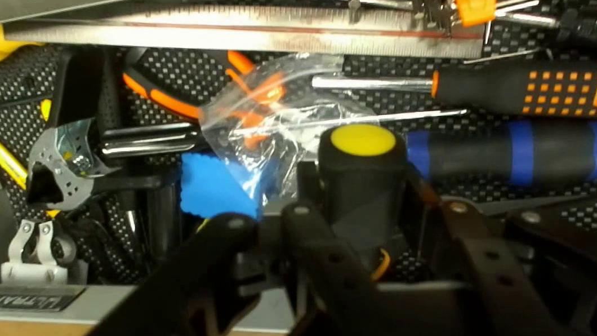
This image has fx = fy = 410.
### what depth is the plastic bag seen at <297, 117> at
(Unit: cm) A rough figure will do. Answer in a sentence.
As far as I can tell, the plastic bag seen at <297, 117> is 29 centimeters from the camera.

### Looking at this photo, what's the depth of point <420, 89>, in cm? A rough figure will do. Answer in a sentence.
The distance between the lens and point <420, 89> is 28 centimeters.

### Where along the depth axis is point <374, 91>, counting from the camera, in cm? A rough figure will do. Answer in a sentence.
Point <374, 91> sits 30 centimeters from the camera.

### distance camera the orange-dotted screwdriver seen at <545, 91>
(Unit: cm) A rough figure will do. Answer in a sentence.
The camera sees the orange-dotted screwdriver seen at <545, 91> at a depth of 25 centimeters.

